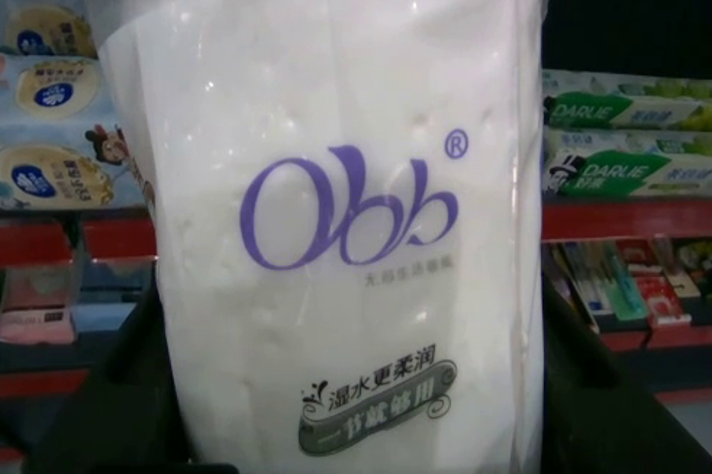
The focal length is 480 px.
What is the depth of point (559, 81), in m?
0.47
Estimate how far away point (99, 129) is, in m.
0.32
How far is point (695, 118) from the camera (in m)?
0.48
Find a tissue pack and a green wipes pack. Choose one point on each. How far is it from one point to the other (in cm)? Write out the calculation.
Tissue pack: at (2, 116), depth ≈ 31.4 cm
Green wipes pack: at (617, 164), depth ≈ 42.5 cm
Offset across the image ≈ 48.2 cm
Depth offset = 42.5 - 31.4 = 11.1 cm
Straight-line distance = √(offset across the image² + depth offset²) = √(48.2² + 11.1²) = 49.5 cm
